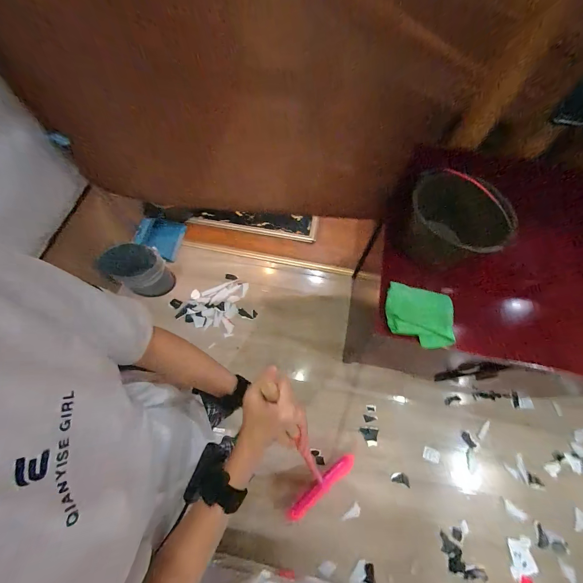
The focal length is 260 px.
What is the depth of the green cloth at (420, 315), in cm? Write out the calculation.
Edges: (384, 315), (453, 315)
Actual size: about 20.2 cm
Size in pixels = 453 - 384 = 69 px
Depth = focal length * actual size / size in pixels = 260 * 20.2 / 69 = 76.1 cm
